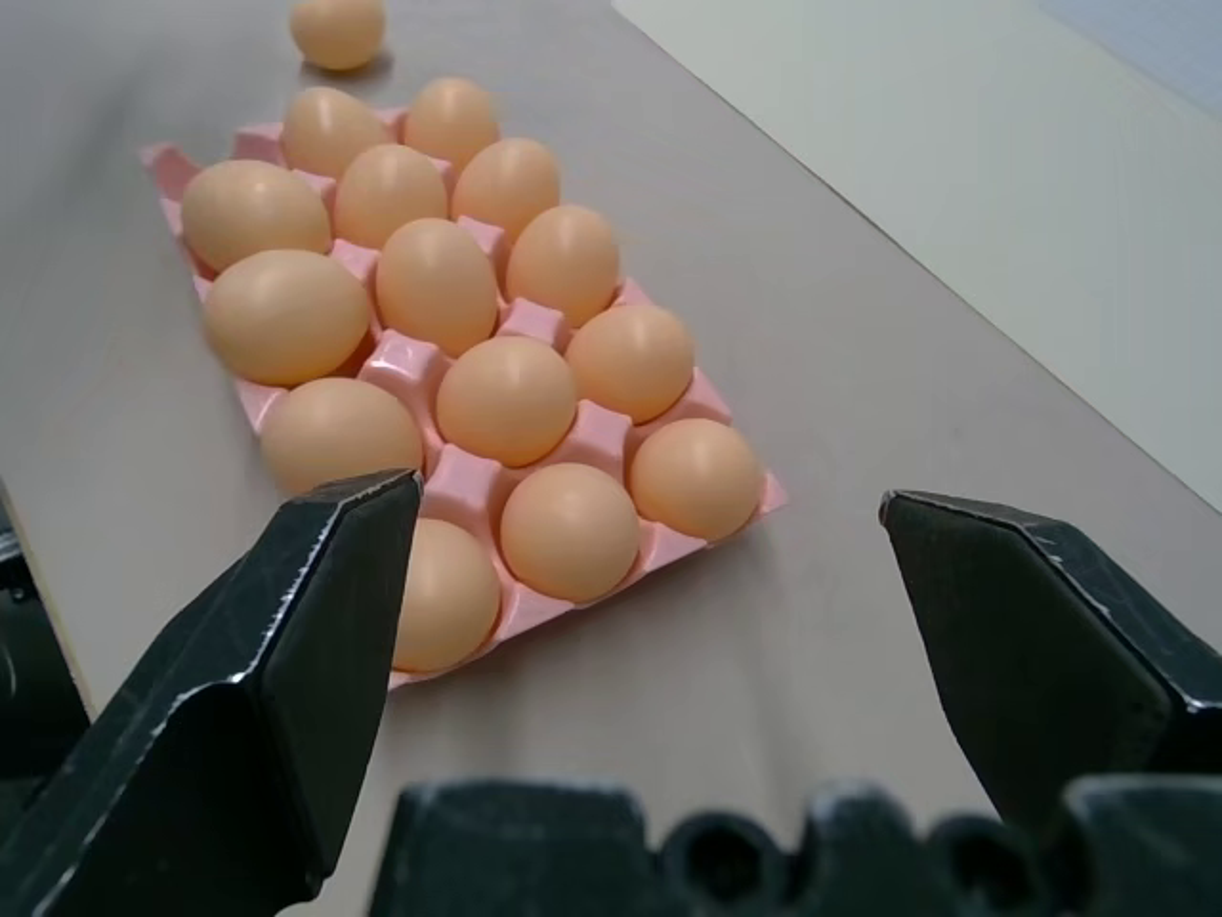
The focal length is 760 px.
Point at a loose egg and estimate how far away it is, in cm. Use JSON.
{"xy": [337, 31], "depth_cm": 35.8}
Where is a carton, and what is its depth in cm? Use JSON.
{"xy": [172, 161], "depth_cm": 27.5}
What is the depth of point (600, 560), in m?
0.202
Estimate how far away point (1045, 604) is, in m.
0.069
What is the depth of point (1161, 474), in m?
0.309
